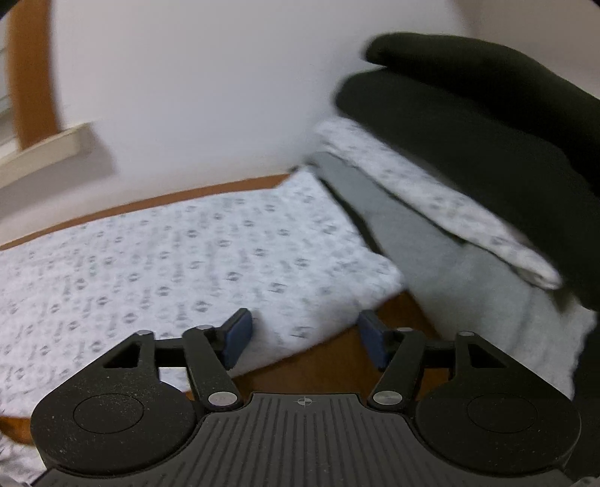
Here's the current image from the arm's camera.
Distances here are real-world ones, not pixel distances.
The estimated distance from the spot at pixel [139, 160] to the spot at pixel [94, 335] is 21.1 centimeters.
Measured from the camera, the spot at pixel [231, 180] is 32.6 centimeters away.
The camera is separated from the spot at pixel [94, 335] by 14.1 centimeters.
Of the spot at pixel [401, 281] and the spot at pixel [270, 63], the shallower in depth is the spot at pixel [401, 281].
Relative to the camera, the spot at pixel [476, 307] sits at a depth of 13.3 centimeters.
